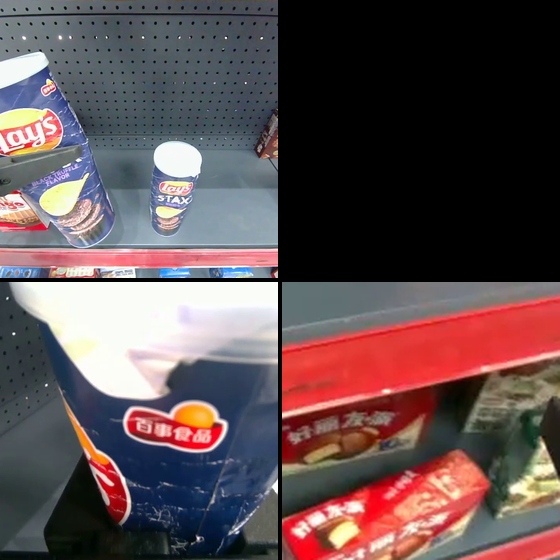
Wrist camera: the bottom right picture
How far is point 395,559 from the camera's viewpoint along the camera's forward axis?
545 mm

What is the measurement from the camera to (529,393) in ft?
2.250

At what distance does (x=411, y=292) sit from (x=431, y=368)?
41 millimetres

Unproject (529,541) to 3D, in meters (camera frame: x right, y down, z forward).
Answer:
(0.113, 0.130, 0.625)

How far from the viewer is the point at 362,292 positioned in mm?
274

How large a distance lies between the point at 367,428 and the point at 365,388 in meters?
0.344

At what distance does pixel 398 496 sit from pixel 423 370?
0.245m

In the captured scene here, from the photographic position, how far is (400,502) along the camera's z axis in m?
0.513

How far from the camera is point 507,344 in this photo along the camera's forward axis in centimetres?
31.1

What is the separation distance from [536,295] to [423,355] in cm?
6.9

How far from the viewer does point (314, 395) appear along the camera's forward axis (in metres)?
0.265

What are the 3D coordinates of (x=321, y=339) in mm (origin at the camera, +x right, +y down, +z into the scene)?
(-47, -39, 254)

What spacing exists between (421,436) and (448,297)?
40.5 cm

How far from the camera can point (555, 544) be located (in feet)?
2.138

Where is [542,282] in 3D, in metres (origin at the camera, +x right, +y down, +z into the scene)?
(0.062, -0.073, 0.308)

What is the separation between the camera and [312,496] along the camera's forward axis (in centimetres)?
60.6

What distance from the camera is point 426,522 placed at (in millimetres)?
530
